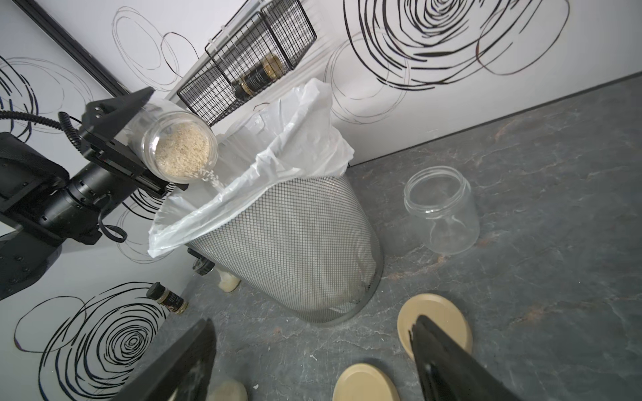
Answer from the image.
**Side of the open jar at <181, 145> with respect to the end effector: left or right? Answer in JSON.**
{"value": "left"}

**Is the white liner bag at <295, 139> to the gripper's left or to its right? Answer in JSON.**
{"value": "left"}

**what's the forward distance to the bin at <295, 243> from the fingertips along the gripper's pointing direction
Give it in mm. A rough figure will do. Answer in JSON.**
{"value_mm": 158}

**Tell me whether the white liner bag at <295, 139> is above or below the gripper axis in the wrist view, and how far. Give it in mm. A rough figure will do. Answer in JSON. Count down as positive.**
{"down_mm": -37}

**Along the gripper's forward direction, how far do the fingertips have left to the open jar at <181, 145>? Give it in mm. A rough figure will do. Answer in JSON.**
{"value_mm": 213}

